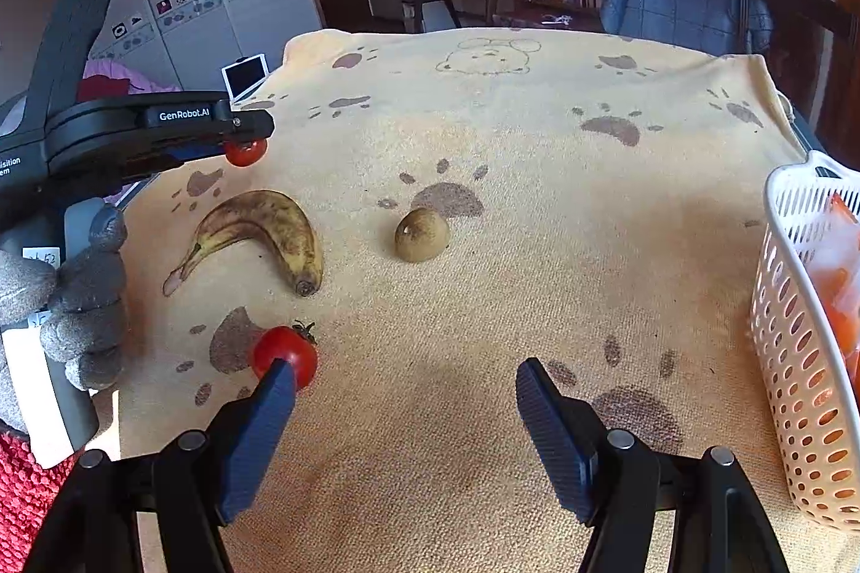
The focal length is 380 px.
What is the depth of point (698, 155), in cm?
20.0
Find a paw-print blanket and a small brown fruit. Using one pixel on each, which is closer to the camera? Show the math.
Paw-print blanket: at (530, 160), depth: about 23.2 cm
Small brown fruit: at (421, 235), depth: about 18.4 cm
Depths: 18.4 < 23.2
Closer: small brown fruit
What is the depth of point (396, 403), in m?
0.151
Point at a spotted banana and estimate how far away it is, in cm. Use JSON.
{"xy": [266, 234], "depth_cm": 20.9}
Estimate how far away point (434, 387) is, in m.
0.152
